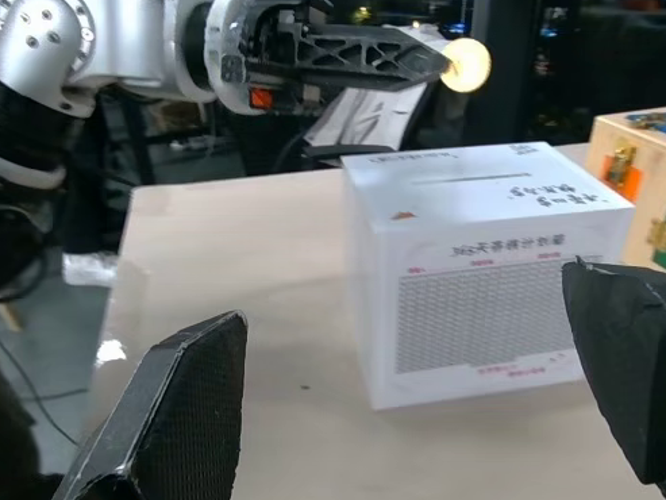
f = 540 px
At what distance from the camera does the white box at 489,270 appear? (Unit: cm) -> 31.8
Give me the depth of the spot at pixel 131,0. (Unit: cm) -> 29.2
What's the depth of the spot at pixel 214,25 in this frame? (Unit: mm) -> 273
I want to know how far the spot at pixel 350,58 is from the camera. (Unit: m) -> 0.260
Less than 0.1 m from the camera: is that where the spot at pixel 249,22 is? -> no
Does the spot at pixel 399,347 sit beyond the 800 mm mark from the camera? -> no
